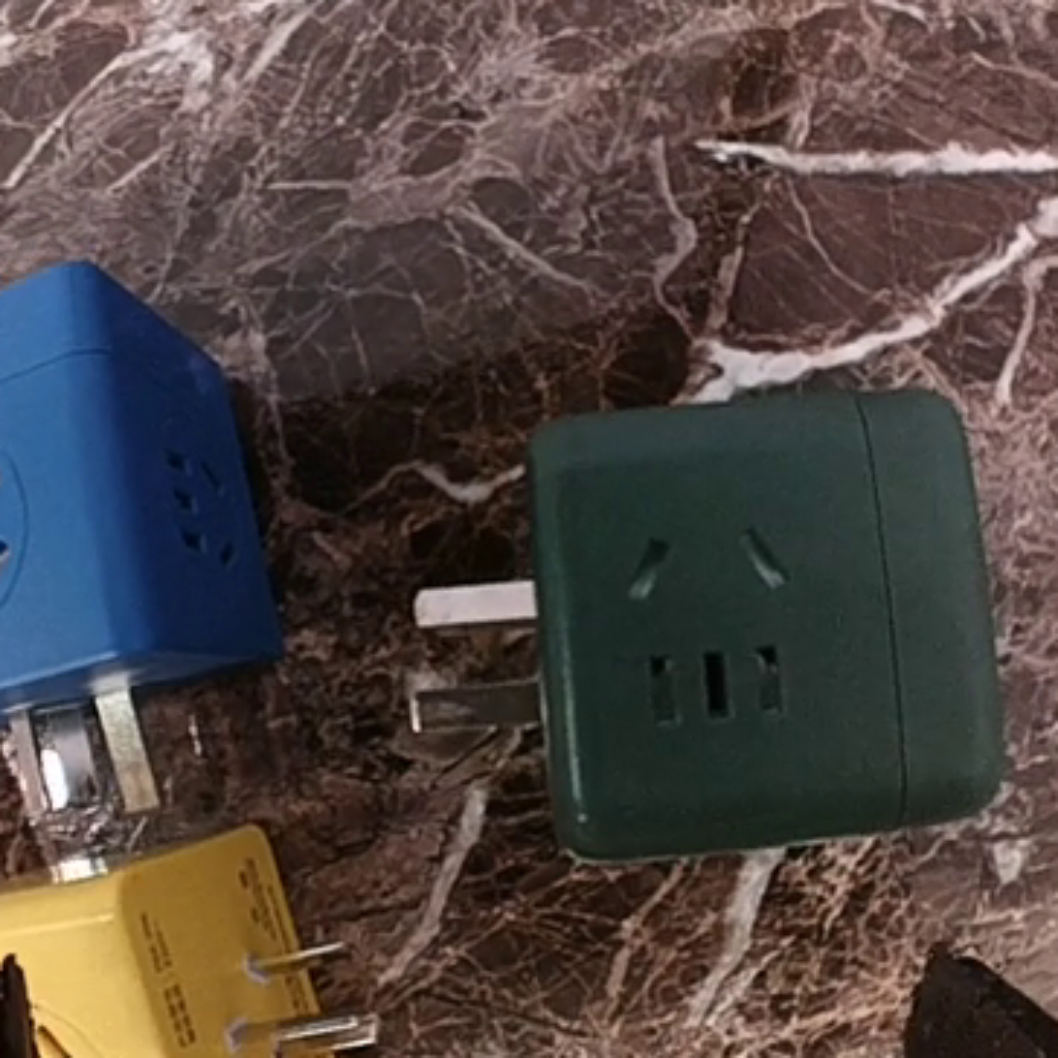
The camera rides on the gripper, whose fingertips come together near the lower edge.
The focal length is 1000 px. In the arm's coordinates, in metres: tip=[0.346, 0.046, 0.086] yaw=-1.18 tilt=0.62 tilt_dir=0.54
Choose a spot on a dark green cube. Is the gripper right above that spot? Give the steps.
Dark green cube: pixel (760, 617)
Where the gripper would land: (540, 892)
Gap right in the image ≈ 0.030 m
Gap up in the image ≈ 0.044 m
Image right, in the arm's axes = (cos(yaw), sin(yaw)) = (cos(-1.18), sin(-1.18)) = (0.381, -0.925)
Image up, in the arm's axes = (-sin(yaw), cos(yaw)) = (0.925, 0.381)
Move = gap right × image right + gap up × image up = 0.030 × (0.381, -0.925) + 0.044 × (0.925, 0.381) = (0.052, -0.011) m
Goal = tip + move = (0.346, 0.046) + (0.052, -0.011) = (0.398, 0.035) m
Length of the move = √(0.052² + (-0.011)²) = 0.053 m
Lined up (within 0.02 m)? 0.053 ≥ 0.02, so no
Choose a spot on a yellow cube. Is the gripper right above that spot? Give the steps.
Yellow cube: pixel (94, 1050)
Where the gripper would land: (540, 892)
Gap right in the image ≈ -0.054 m
Gap up in the image ≈ -0.013 m
Image right, in the arm's axes = (cos(yaw), sin(yaw)) = (cos(-1.18), sin(-1.18)) = (0.381, -0.925)
Image up, in the arm's axes = (-sin(yaw), cos(yaw)) = (0.925, 0.381)
Move = gap right × image right + gap up × image up = -0.054 × (0.381, -0.925) + (-0.013) × (0.925, 0.381) = (-0.033, 0.045) m
Goal = tip + move = (0.346, 0.046) + (-0.033, 0.045) = (0.313, 0.091) m
Length of the move = √((-0.033)² + 0.045²) = 0.056 m
Lined up (within 0.02 m)? 0.056 ≥ 0.02, so no
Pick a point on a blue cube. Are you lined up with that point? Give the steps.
Blue cube: pixel (36, 510)
Where the gripper would land: (540, 892)
Gap right in the image ≈ -0.063 m
Gap up in the image ≈ 0.060 m
Image right, in the arm's axes = (cos(yaw), sin(yaw)) = (cos(-1.18), sin(-1.18)) = (0.381, -0.925)
Image up, in the arm's axes = (-sin(yaw), cos(yaw)) = (0.925, 0.381)
Move = gap right × image right + gap up × image up = -0.063 × (0.381, -0.925) + 0.060 × (0.925, 0.381) = (0.031, 0.081) m
Goal = tip + move = (0.346, 0.046) + (0.031, 0.081) = (0.377, 0.127) m
Length of the move = √(0.031² + 0.081²) = 0.087 m
Lined up (within 0.02 m)? 0.087 ≥ 0.02, so no
